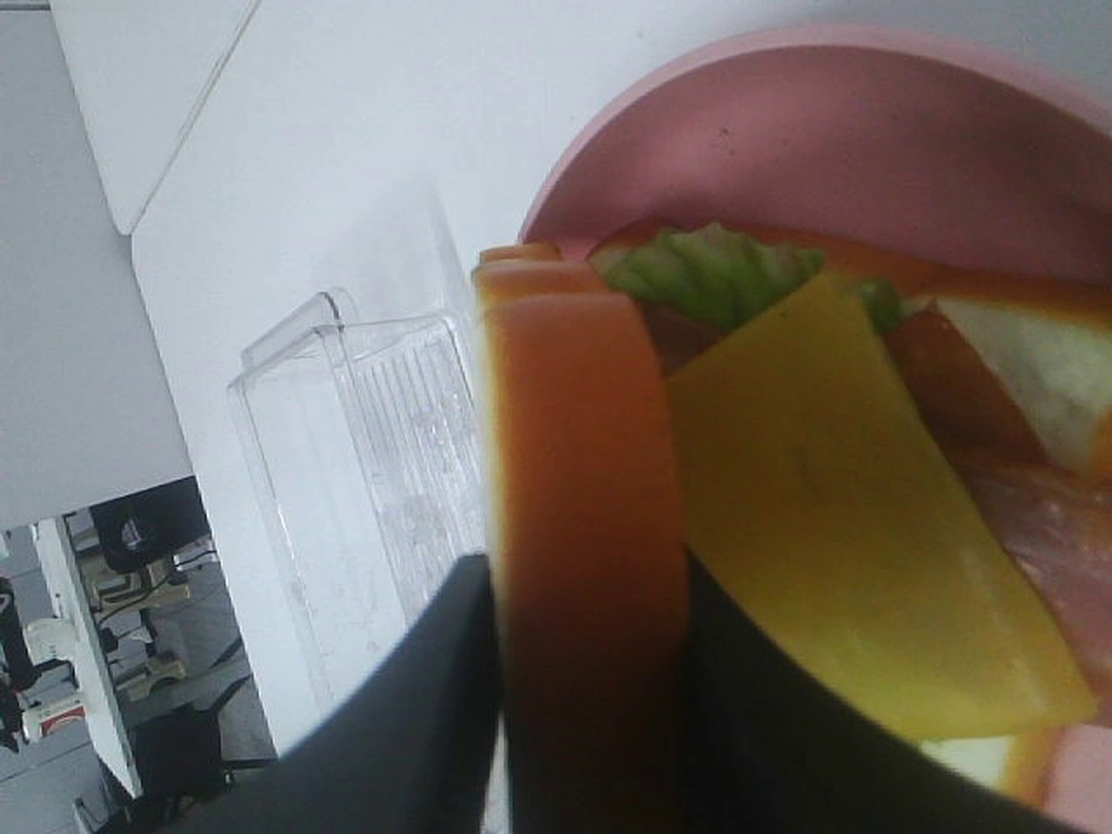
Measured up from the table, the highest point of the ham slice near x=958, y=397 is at 0.036 m.
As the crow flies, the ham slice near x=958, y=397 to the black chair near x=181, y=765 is 3.508 m.
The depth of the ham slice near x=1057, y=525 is 0.130 m.
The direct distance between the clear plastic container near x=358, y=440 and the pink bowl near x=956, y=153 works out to 0.313 m.
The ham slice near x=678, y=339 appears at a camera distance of 0.181 m.
